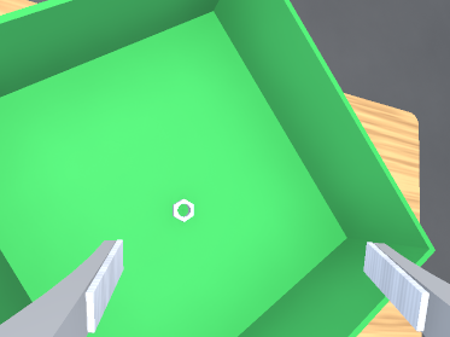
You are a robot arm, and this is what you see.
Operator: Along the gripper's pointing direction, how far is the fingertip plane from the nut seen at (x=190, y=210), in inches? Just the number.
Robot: 1.3
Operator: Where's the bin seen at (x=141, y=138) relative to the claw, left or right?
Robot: left
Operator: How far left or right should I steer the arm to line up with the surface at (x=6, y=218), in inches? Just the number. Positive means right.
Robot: -4.0
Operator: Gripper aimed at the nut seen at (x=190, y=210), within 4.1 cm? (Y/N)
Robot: Y.
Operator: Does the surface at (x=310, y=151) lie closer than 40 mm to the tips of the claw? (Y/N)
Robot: N.
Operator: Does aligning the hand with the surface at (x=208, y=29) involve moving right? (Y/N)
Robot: N.
